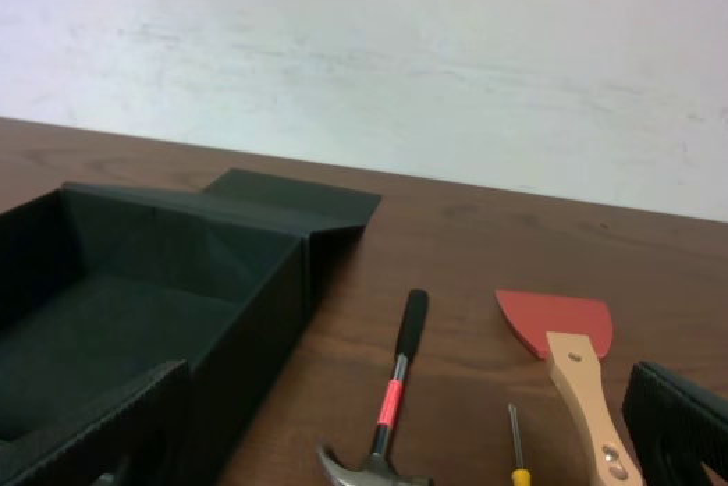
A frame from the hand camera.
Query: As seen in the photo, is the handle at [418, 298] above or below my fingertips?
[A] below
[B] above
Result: B
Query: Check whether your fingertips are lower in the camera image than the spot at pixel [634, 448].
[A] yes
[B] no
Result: B
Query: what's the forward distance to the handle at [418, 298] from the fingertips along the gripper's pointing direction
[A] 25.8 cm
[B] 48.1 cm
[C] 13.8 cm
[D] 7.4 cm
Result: A
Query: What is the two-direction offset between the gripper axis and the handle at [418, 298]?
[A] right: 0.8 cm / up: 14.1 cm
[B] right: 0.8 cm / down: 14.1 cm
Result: B
